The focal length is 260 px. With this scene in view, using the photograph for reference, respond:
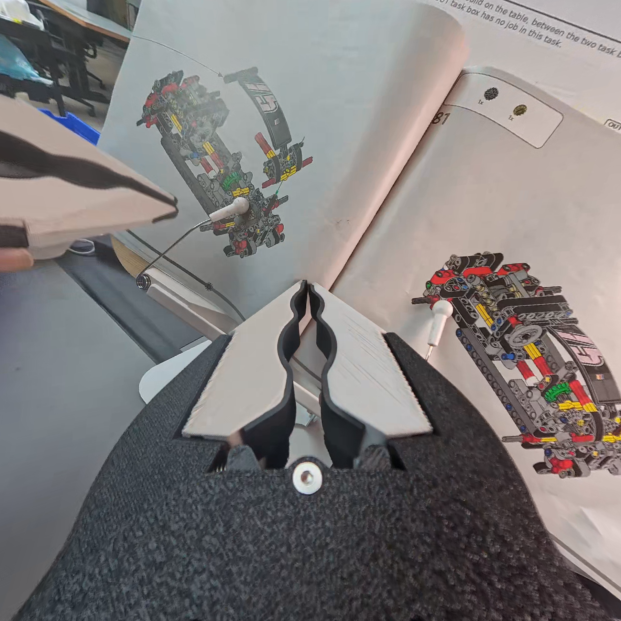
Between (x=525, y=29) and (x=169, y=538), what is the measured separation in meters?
0.237

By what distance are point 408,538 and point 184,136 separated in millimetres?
228

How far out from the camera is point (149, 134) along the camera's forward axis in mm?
187

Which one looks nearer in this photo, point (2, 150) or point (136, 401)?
point (2, 150)

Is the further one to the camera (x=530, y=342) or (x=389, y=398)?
(x=530, y=342)

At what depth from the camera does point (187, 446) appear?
6.1cm

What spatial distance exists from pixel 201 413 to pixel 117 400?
11.06 inches

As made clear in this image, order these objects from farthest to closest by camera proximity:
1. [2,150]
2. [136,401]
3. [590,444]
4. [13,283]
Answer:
[13,283] → [136,401] → [590,444] → [2,150]

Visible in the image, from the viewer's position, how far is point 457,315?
0.451 ft

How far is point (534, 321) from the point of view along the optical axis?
128 millimetres

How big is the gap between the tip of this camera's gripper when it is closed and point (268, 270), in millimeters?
30

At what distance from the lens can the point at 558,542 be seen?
0.428 feet

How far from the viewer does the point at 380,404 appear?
71mm

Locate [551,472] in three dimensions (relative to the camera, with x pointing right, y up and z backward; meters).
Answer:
(0.120, -0.080, -0.130)

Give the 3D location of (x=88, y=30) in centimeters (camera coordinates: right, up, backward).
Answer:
(-187.8, 237.1, -220.7)

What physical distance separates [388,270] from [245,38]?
0.165m

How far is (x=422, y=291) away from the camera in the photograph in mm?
141

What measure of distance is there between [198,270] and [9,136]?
9.9 centimetres

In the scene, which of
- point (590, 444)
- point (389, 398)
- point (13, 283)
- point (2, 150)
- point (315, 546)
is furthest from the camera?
point (13, 283)

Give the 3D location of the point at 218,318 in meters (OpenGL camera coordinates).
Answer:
(-0.064, -0.006, -0.183)

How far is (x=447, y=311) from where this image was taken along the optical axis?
136 millimetres

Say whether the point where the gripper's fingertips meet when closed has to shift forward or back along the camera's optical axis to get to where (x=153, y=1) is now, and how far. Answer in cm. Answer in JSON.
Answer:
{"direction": "forward", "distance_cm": 3.0}

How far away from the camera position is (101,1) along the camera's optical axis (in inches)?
117.30

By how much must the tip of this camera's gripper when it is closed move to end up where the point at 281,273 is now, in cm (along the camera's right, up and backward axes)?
(-1.8, 0.9, -0.8)

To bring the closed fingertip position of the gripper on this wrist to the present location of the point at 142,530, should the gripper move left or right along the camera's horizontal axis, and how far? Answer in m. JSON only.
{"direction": "left", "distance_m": 0.029}

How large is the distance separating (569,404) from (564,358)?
0.073 feet

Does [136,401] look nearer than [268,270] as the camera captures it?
No
